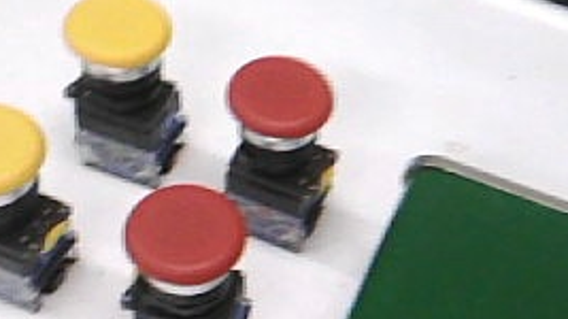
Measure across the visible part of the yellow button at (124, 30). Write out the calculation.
Actual span ≈ 3.7 cm
Edges: (64, 30), (171, 30)
Apparent span = 171 − 64 = 107 px
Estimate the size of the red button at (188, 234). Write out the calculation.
Actual span ≈ 3.7 cm
Edges: (124, 234), (245, 234)
Apparent span = 245 − 124 = 121 px
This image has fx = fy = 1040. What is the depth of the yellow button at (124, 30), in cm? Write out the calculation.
Distance from the camera = focal length × actual span ÷ apparent span = 1040 × 3.7 ÷ 107 = 36.0 cm
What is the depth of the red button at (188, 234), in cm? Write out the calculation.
Distance from the camera = focal length × actual span ÷ apparent span = 1040 × 3.7 ÷ 121 = 31.8 cm
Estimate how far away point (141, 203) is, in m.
0.34
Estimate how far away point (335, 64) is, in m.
0.48
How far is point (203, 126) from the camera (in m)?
0.46
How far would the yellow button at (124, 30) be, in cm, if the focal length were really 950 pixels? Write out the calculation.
Distance from the camera = focal length × actual span ÷ apparent span = 950 × 3.7 ÷ 107 = 32.9 cm
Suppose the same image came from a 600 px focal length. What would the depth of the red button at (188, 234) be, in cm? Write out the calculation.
Distance from the camera = focal length × actual span ÷ apparent span = 600 × 3.7 ÷ 121 = 18.3 cm
